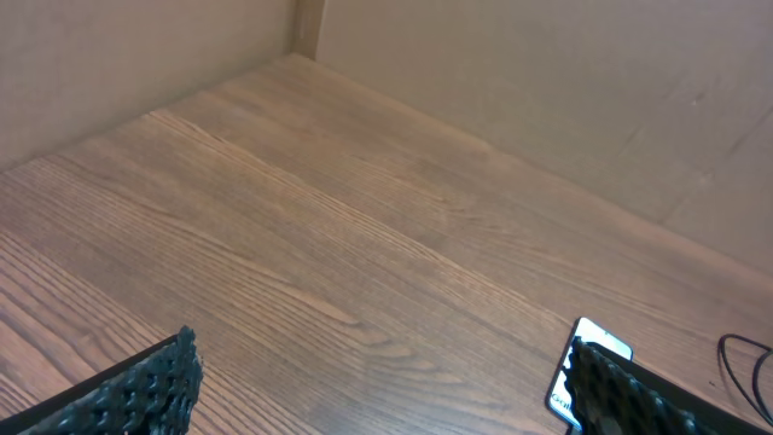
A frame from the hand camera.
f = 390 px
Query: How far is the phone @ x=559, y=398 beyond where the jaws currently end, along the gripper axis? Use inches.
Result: Approx. 9.1 inches.
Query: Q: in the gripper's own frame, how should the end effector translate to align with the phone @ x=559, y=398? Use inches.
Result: Shift 7.6 inches right and 11.7 inches down.
